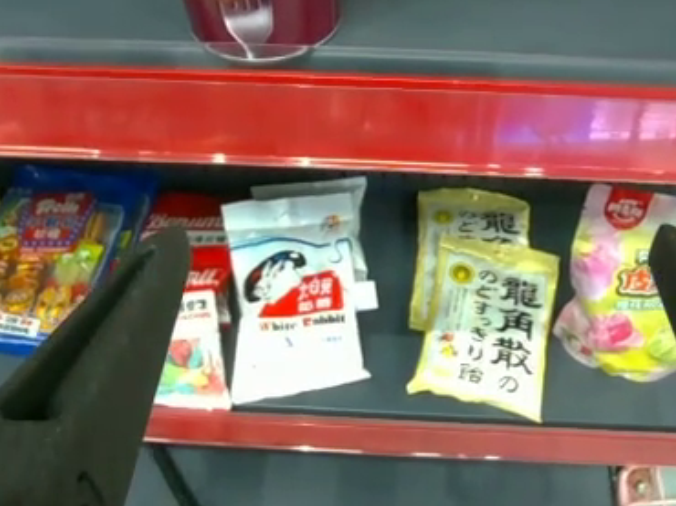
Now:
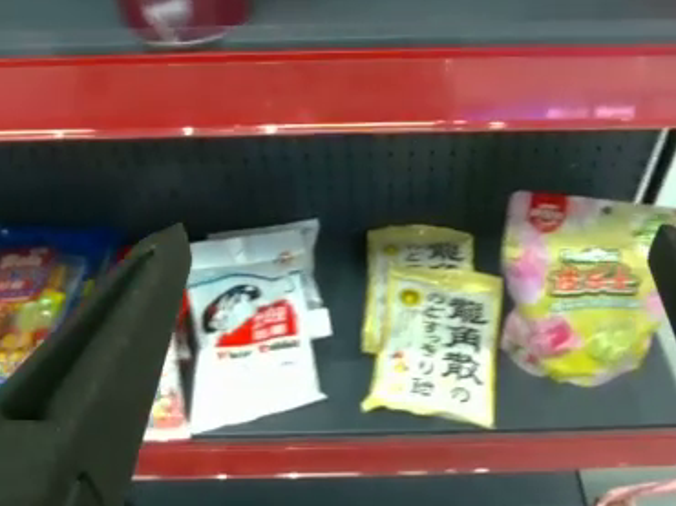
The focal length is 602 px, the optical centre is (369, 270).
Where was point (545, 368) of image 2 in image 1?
[598, 360]
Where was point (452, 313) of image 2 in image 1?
[504, 294]
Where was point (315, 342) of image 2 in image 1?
[360, 315]
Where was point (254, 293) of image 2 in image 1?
[299, 260]
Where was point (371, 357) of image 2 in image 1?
[418, 334]
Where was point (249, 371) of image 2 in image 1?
[292, 345]
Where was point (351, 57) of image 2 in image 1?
[464, 89]
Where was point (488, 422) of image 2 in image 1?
[535, 414]
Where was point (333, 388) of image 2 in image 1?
[377, 365]
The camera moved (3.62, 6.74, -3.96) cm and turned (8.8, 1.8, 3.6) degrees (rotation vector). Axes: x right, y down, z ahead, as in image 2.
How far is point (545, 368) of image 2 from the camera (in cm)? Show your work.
Same point in image 1: (598, 360)
Lens distortion: small
Corrected for the turn = (598, 360) rotated by (-8.8, -1.8, -3.6) degrees = (592, 441)
Disparity in y = 441 - 368 = 73 px
Pixels from centre = 441 - 270 = 171 px
Depth = (focal length * move down - pixels from centre * move ahead) / disparity = (602 * 6.74 - 171 * (-3.96)) / 73 = (4057.48 - (-677.16)) / 73 = 4734.64 / 73 = 64.9 cm
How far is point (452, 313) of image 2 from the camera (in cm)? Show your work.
Same point in image 1: (504, 294)
Lens distortion: small
Corrected for the turn = (504, 294) rotated by (-8.8, -1.8, -3.6) degrees = (491, 379)
Disparity in y = 379 - 313 = 66 px
Pixels from centre = 379 - 270 = 109 px
Depth = (focal length * move down - pixels from centre * move ahead) / disparity = (602 * 6.74 - 109 * (-3.96)) / 66 = (4057.48 - (-431.64)) / 66 = 4489.12 / 66 = 68.0 cm
